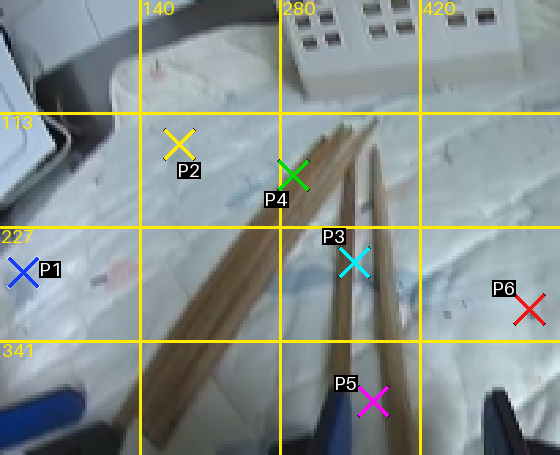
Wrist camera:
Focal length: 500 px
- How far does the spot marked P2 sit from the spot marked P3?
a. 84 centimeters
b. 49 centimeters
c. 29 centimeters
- c
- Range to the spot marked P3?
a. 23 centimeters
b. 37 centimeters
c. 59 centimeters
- a
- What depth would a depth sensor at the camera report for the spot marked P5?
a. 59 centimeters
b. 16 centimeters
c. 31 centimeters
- b
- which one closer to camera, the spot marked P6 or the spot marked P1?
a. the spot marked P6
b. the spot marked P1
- a
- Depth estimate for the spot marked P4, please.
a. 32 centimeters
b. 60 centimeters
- a
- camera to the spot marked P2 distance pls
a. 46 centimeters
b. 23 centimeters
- a
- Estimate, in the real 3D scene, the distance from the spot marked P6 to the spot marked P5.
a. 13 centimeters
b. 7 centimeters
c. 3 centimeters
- b
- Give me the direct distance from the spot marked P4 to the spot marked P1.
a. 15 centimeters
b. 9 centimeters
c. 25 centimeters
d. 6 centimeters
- c
